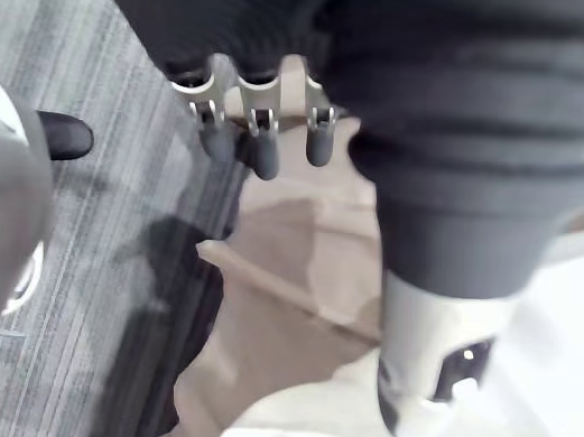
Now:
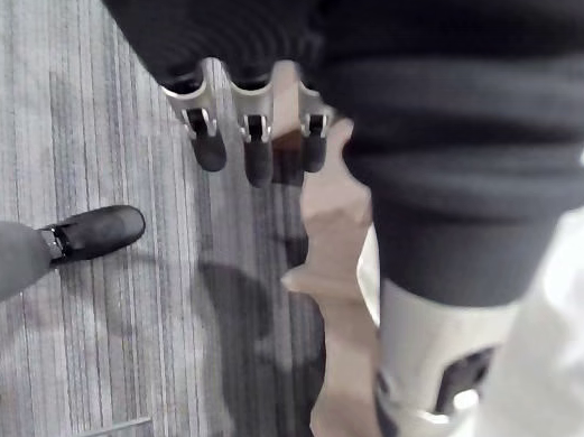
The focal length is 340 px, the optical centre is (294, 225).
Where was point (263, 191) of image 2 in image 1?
[224, 164]
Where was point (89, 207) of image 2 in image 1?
[40, 107]
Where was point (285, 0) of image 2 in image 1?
on the gripper
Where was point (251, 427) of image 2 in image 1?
[125, 379]
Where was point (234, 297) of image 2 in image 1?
[157, 251]
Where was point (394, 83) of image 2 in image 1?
on the gripper
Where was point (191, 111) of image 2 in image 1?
on the gripper
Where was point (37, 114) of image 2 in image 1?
out of view
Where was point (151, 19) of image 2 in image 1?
on the gripper
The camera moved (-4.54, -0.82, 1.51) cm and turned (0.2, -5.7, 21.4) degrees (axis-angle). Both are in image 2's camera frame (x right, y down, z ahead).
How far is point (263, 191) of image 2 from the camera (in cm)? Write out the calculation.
In image 1: (224, 164)
Lens distortion: small
Without the rotation = (224, 164) rotated by (-0.2, 5.7, -21.4) degrees = (241, 189)
Shift in x = 241 - 263 = -22 px
Pixels from centre = 241 - 294 = -53 px
Depth = (focal length * move right - pixels from centre * move ahead) / shift = (340 * (-4.54) - (-53) * 1.51) / (-22) = (-1543.6 - (-80.03)) / (-22) = -1463.57 / (-22) = 66.5 cm
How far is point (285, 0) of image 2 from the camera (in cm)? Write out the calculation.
In image 1: it moves with the camera, so can't triangulate
Depth: about 6.5 cm
